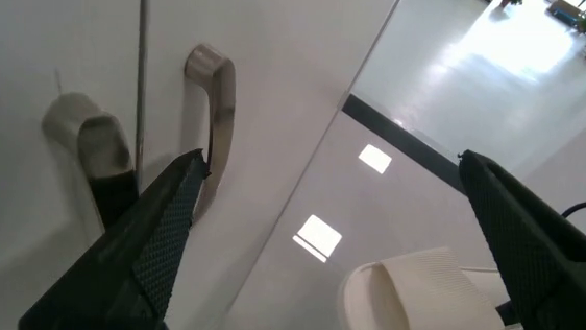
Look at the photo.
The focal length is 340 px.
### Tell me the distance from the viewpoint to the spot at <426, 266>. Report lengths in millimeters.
The spot at <426, 266> is at a depth of 289 mm.

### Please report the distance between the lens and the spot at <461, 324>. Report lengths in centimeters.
The distance between the lens and the spot at <461, 324> is 25.4 cm.

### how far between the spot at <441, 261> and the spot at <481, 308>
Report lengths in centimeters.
The Euclidean distance from the spot at <441, 261> to the spot at <481, 308> measures 4.8 cm.

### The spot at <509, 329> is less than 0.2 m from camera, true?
no

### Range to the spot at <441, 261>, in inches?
The camera is separated from the spot at <441, 261> by 11.6 in.

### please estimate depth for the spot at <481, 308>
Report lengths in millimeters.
The spot at <481, 308> sits 262 mm from the camera.

